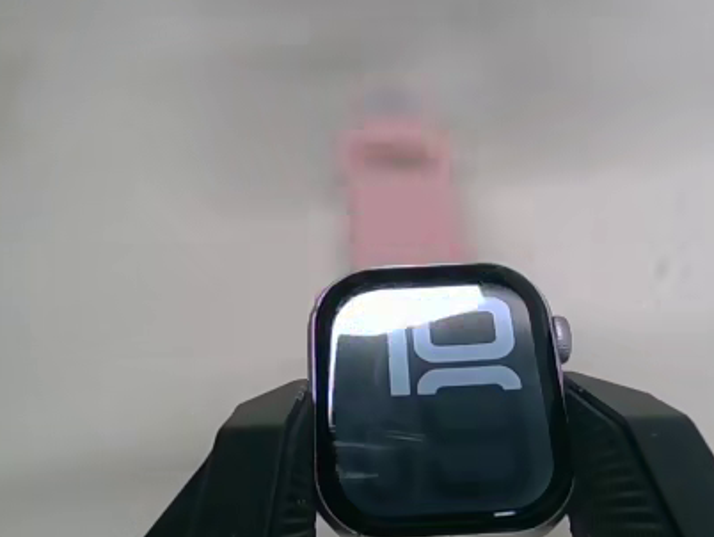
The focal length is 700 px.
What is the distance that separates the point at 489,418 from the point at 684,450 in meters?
0.028

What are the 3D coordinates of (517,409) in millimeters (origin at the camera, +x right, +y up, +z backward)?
(22, -19, -94)

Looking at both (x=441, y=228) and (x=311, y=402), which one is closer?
(x=311, y=402)

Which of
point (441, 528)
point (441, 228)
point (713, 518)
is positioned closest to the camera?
point (713, 518)

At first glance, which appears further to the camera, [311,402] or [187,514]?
[311,402]

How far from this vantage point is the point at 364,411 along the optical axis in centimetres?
9.6

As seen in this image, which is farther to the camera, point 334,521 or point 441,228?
point 441,228

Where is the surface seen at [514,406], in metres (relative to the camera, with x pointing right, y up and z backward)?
(0.021, -0.019, -0.094)

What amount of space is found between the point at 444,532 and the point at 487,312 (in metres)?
0.032

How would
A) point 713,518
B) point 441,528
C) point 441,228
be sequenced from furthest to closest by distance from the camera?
point 441,228, point 441,528, point 713,518

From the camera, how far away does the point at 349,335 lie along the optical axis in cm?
10.2

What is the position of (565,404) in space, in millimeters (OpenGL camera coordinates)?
(29, -19, -95)

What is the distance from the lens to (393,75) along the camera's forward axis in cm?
21.2

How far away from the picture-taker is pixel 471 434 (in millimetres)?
92

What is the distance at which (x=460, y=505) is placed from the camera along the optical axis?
0.087 m

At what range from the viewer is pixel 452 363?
9.8 centimetres

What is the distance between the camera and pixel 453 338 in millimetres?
100

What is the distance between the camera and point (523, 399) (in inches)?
3.71

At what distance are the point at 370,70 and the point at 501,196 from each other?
59mm

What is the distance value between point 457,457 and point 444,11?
0.175 meters

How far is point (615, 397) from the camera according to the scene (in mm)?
89

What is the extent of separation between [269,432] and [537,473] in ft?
0.117

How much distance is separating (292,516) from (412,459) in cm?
2.5
